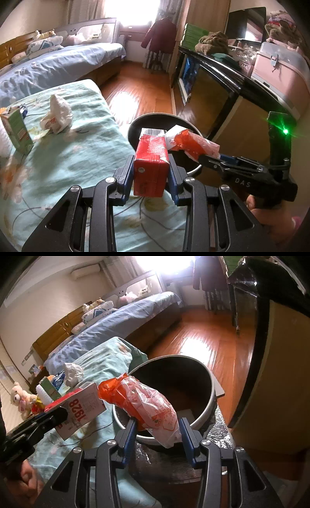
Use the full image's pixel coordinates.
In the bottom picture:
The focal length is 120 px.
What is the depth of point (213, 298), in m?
1.498
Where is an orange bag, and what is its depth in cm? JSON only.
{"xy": [143, 403], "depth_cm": 11.1}
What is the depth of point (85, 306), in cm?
134.7
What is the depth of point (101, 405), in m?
0.158
